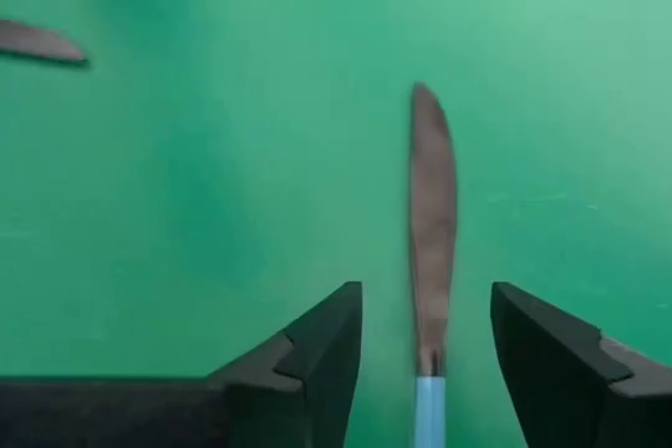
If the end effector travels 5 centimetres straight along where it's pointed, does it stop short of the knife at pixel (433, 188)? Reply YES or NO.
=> YES.
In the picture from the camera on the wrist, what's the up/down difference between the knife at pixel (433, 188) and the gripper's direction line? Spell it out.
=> Up by one centimetre.
